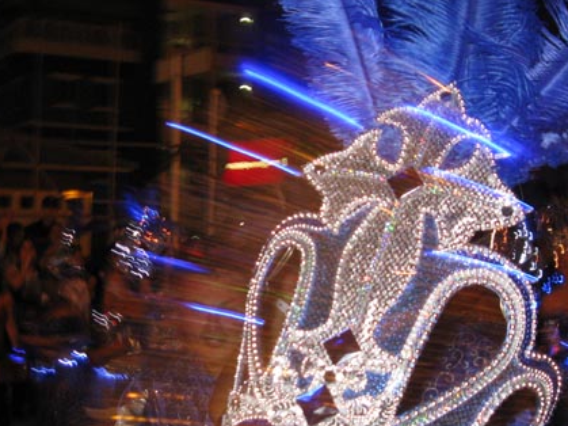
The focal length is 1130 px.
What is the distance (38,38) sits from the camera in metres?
14.5

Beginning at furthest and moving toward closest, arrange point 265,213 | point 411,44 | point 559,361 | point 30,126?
point 30,126 > point 559,361 > point 265,213 > point 411,44

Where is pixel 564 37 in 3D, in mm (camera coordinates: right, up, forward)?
(649, 406, 2632)

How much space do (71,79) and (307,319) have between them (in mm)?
13207

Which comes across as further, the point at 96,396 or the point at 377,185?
the point at 96,396

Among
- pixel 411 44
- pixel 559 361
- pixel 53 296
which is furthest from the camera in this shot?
pixel 53 296

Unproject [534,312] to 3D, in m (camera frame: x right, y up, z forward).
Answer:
(0.47, -0.19, 2.12)

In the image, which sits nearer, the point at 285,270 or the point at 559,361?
the point at 285,270

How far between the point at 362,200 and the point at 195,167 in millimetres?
2986

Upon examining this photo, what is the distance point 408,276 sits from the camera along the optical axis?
2100 mm

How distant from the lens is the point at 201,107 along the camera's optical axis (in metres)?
5.26

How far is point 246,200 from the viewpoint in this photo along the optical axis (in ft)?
10.6

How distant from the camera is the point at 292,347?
2.09 meters

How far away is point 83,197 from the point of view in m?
12.6

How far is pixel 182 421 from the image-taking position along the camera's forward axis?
3.68m

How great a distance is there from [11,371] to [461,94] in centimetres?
809

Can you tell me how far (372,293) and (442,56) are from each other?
641 millimetres

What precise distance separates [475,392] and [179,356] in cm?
200

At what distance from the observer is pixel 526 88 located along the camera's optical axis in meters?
2.46

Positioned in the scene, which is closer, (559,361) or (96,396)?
(559,361)

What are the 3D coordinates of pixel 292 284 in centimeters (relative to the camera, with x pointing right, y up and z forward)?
(2, -14, 220)

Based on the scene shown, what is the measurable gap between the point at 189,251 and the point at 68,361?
492cm

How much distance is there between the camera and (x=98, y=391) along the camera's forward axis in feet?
21.4
